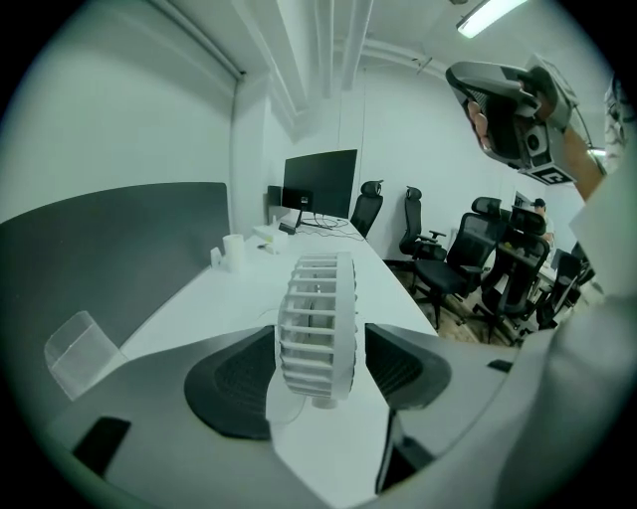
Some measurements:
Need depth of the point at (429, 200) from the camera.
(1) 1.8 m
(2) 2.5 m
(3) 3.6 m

(1)

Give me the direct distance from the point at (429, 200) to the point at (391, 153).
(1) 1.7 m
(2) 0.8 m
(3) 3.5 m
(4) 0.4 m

(2)

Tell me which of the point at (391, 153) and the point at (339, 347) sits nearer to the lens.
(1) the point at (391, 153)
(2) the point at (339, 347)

(2)

